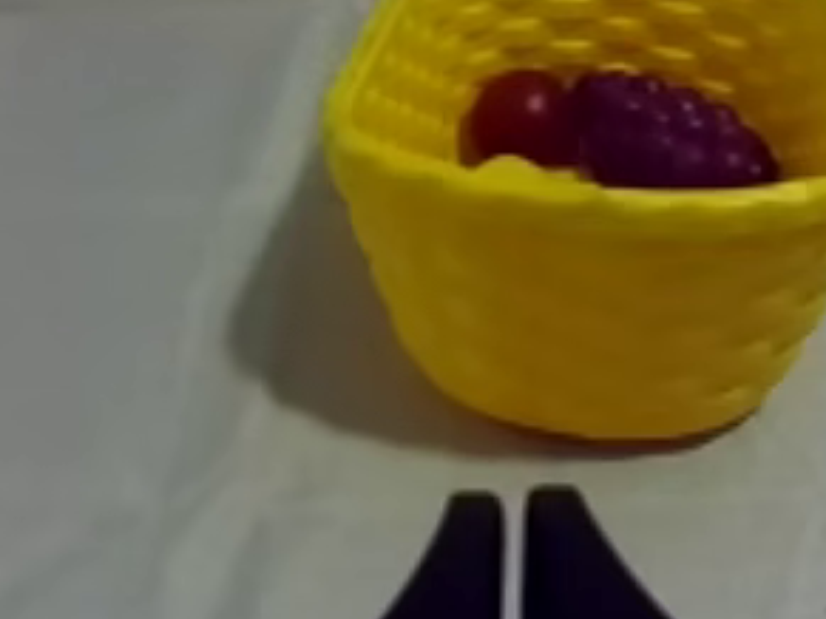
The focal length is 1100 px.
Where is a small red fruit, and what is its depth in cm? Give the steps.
Position in the image: (518, 123)
Edge pixels: (470, 115), (573, 119)
Size in pixels = √((573 - 470)² + (119 - 115)²) = 103 px
Actual size ≈ 4.5 cm
Depth = focal length × actual size / size in pixels = 1100 × 4.5 / 103 = 48.1 cm
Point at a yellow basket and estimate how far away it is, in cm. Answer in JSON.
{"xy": [603, 308], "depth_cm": 32.6}
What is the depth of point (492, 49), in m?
0.500
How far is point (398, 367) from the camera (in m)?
0.405
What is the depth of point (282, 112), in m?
0.562
